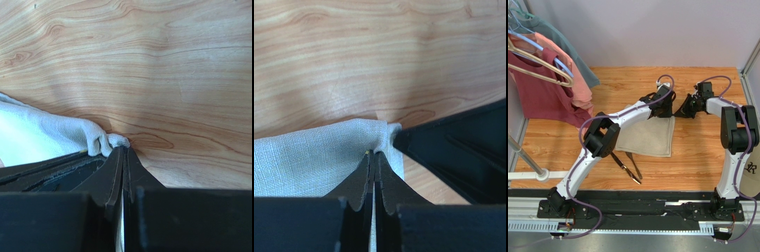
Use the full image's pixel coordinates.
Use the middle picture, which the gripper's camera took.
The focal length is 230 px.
How far from the camera would you say the napkin at x=254, y=162 is? A rough figure will do. Reply in plain English.

From the viewpoint of this photo, the napkin at x=254, y=162 is 121 millimetres away.

What's the lateral misalignment of the napkin at x=254, y=162 relative to the jaws? A rough figure will do. Reply in plain English.

With respect to the gripper tips, the lateral displacement of the napkin at x=254, y=162 is 64 millimetres to the left.

